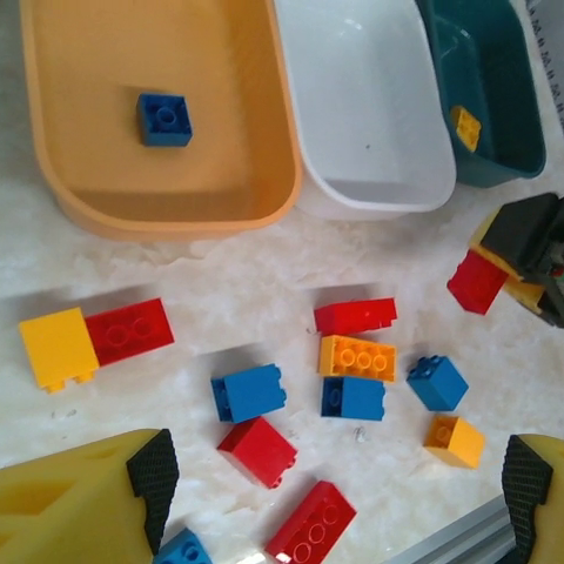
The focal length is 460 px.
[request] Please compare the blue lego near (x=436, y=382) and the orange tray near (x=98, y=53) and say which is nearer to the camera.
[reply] orange tray
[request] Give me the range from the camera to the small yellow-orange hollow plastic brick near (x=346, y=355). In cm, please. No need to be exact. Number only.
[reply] 38
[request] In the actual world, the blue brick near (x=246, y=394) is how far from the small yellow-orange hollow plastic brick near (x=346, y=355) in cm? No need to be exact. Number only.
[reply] 10
